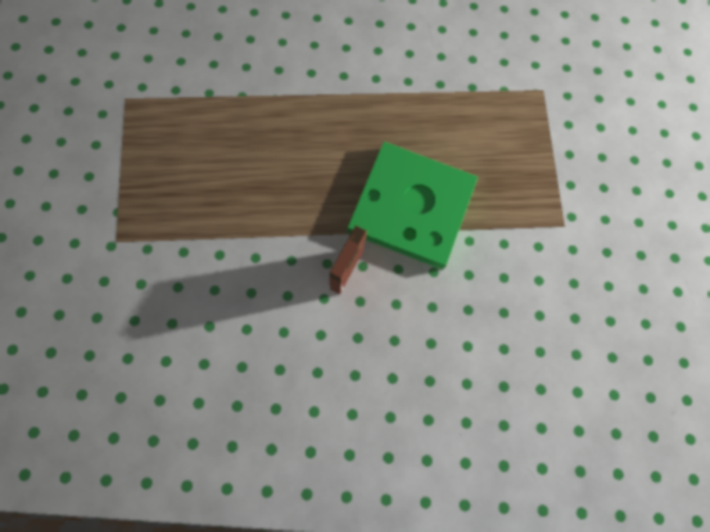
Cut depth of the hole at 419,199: 0.6 cm
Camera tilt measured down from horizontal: 76°
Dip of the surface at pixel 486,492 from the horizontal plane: 0°
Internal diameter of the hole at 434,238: 1.9 cm
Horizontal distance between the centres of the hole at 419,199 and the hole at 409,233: 4.8 cm
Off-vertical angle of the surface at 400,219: 90°
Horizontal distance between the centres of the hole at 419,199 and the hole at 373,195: 5.9 cm
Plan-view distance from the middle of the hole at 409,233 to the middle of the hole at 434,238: 3.1 cm
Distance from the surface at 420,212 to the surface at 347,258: 14.8 cm
